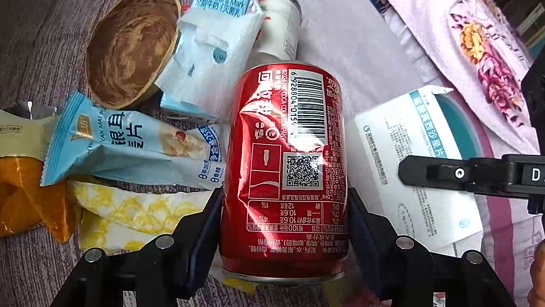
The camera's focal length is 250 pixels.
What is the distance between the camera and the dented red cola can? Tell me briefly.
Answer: Estimated at 9.5 cm.
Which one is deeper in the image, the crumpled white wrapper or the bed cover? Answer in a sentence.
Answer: The bed cover, it's more distant.
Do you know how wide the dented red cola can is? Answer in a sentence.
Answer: I'd estimate 5.0 cm.
